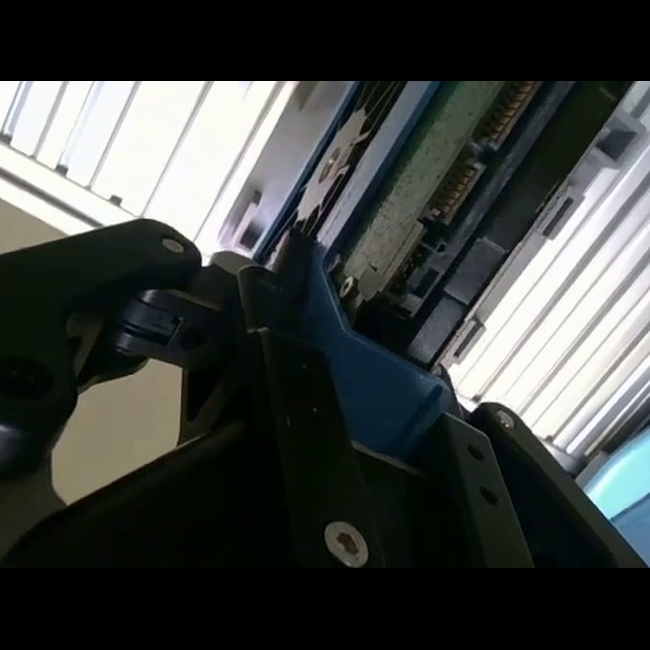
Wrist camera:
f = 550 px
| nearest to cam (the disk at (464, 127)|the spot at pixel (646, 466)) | disk at (464, 127) |
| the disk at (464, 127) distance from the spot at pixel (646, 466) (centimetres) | 41.4 |
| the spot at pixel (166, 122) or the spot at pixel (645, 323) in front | spot at pixel (166, 122) |
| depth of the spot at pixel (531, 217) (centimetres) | 11.8 |
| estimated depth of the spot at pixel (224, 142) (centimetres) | 36.9 |
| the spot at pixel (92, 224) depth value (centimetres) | 39.2 |
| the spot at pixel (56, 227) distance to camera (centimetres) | 38.8 |
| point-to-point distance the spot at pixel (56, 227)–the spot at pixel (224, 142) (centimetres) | 13.8 |
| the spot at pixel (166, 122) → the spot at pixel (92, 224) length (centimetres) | 9.3 |
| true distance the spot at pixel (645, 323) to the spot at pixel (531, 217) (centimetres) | 37.5 |
